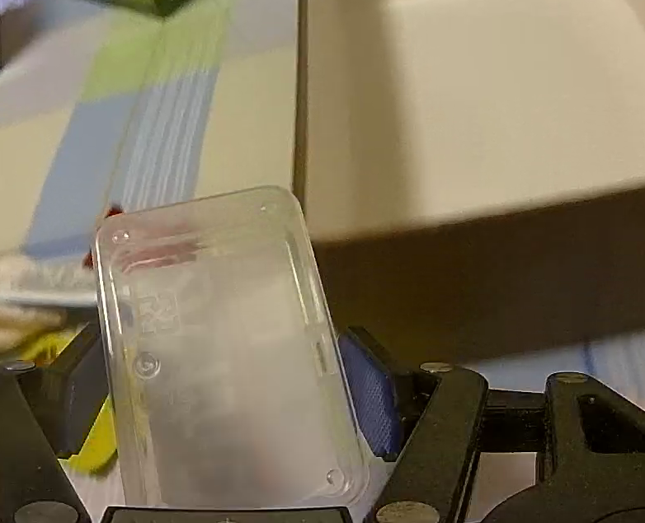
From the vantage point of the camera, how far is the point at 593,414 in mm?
86

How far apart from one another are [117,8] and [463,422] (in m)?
0.674

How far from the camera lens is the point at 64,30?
63.9 cm

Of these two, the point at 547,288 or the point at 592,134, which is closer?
the point at 547,288

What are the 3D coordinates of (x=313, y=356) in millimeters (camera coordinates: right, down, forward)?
(-2, 21, 135)

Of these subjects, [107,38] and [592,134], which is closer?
[592,134]

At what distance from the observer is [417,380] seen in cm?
10.5

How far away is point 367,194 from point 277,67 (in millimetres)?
171

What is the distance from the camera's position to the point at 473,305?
0.849 feet

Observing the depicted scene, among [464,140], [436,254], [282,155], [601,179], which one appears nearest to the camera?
[436,254]

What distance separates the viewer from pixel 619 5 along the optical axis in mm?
427

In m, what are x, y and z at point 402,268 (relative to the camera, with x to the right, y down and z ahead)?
(0.031, 0.003, 0.234)

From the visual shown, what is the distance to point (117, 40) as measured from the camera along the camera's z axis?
0.588 metres

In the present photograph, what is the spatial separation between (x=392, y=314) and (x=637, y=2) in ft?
1.100

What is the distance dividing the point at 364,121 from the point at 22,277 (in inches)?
10.21

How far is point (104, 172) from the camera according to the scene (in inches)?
18.41

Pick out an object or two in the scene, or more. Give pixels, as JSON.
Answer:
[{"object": "clear plastic case", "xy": [220, 347]}]

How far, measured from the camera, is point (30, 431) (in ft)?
0.244
